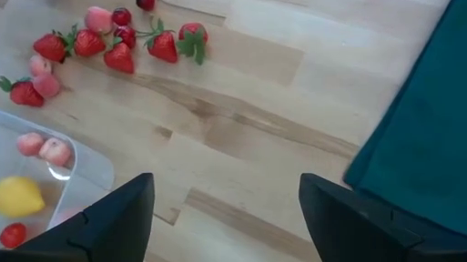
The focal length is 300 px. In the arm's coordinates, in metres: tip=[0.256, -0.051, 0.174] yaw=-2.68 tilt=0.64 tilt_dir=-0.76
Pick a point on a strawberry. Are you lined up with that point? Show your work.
Strawberry: at (25, 95)
Going straight down, the gripper lands at: (265, 198)
Offset right in the picture ~ -0.270 m
Offset up in the picture ~ 0.118 m
Picture right, in the arm's axes = (cos(yaw), sin(yaw)) = (cos(-2.68), sin(-2.68)) = (-0.895, -0.445)
Picture up, in the arm's axes = (-sin(yaw), cos(yaw)) = (0.445, -0.895)
Move = offset right * picture right + offset up * picture up = -0.270 * (-0.895, -0.445) + 0.118 * (0.445, -0.895) = (0.294, 0.015) m
New position = tip + move = (0.256, -0.051) + (0.294, 0.015) = (0.550, -0.036) m
Distance to move = sqrt(0.294**2 + 0.015**2) = 0.294 m
Lined up (within 0.02 m)? 0.294 >= 0.02, so no
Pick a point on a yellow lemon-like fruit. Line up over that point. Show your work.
Yellow lemon-like fruit: at (17, 201)
Going straight down, the gripper lands at: (265, 198)
Offset right in the picture ~ -0.245 m
Offset up in the picture ~ -0.003 m
Picture right, in the arm's axes = (cos(yaw), sin(yaw)) = (cos(-2.68), sin(-2.68)) = (-0.895, -0.445)
Picture up, in the arm's axes = (-sin(yaw), cos(yaw)) = (0.445, -0.895)
Move = offset right * picture right + offset up * picture up = -0.245 * (-0.895, -0.445) + (-0.003) * (0.445, -0.895) = (0.218, 0.112) m
New position = tip + move = (0.256, -0.051) + (0.218, 0.112) = (0.474, 0.061) m
Distance to move = sqrt(0.218**2 + 0.112**2) = 0.245 m
Already lined up (within 0.02 m)? 0.245 >= 0.02, so no
